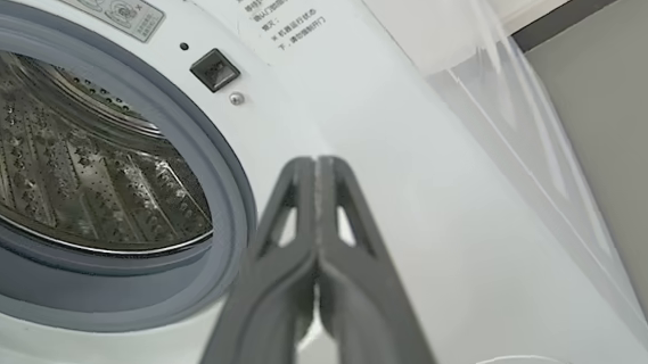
camera to the spot at pixel (500,217) distance pls
[millimetres] Just the number.
375

In terms of depth, which comes first from the camera: the spot at pixel (516,340) or the spot at pixel (571,74)?
spot at pixel (516,340)

I'd like the distance from the camera to the spot at pixel (239,175). [millimetres] Just the number.
389

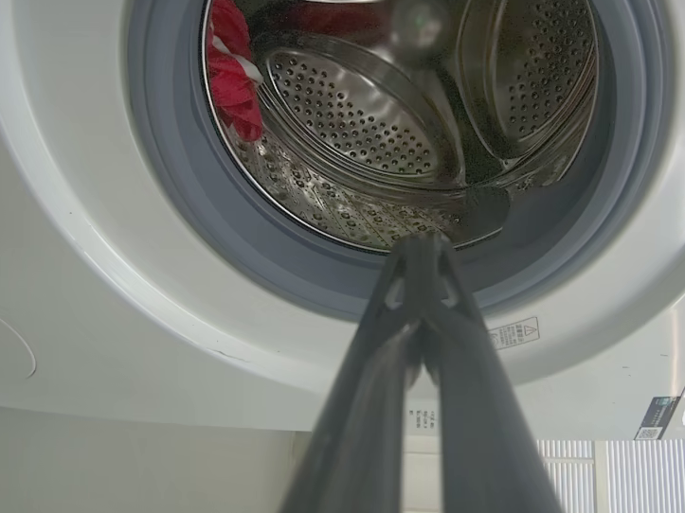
camera to the spot at pixel (100,396) distance pls
[millimetres] Just the number.
514

In terms of depth, which comes first from the camera: the spot at pixel (552,291) or the spot at pixel (496,7)?
spot at pixel (552,291)

I'd like the distance from the camera to the spot at pixel (314,356). [millimetres] Just the number.
447

